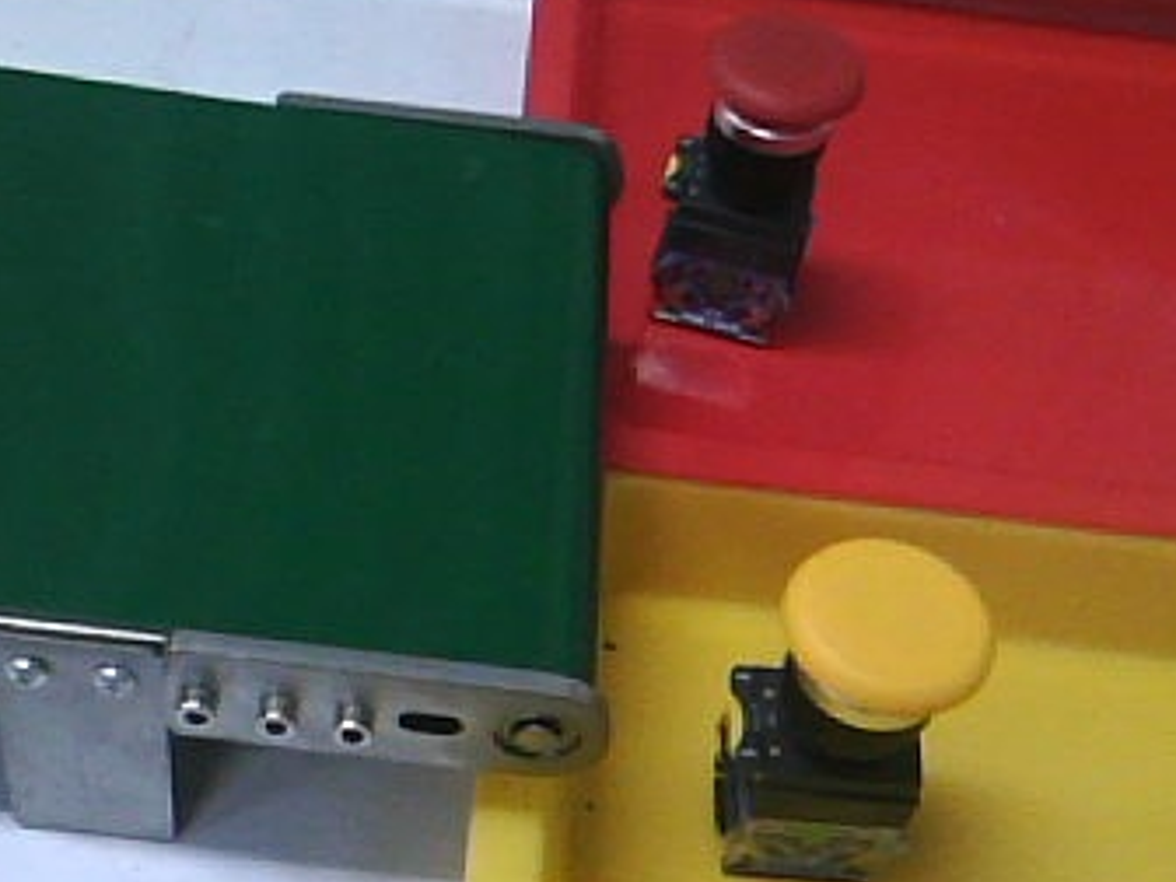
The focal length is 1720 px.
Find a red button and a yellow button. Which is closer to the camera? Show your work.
Red button: at (789, 78), depth ~ 40.1 cm
Yellow button: at (890, 638), depth ~ 30.7 cm
Compare the depths: 30.7 < 40.1
Answer: yellow button
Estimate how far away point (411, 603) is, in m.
0.314
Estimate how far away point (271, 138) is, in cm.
38.5
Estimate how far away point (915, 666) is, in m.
0.304
